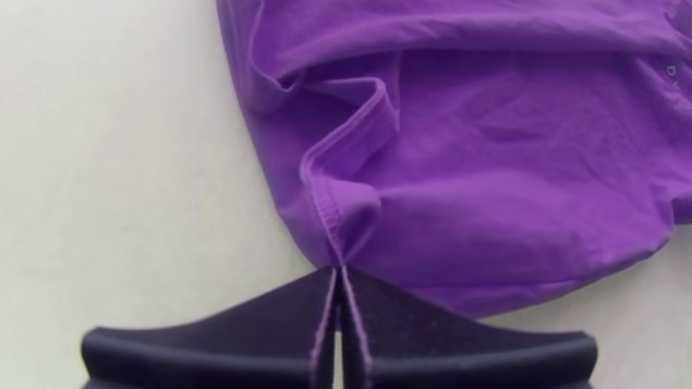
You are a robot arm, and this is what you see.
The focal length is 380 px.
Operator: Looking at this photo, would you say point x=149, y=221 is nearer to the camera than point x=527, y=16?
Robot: Yes.
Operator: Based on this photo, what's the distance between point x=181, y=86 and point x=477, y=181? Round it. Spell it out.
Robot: Seventeen centimetres.
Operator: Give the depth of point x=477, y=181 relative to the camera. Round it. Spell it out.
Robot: Nineteen centimetres.
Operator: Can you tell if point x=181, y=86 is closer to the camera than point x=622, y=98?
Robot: Yes.
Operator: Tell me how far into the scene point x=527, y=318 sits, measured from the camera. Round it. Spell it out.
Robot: Nineteen centimetres.
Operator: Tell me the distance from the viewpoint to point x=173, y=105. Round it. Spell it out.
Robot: Eighteen centimetres.
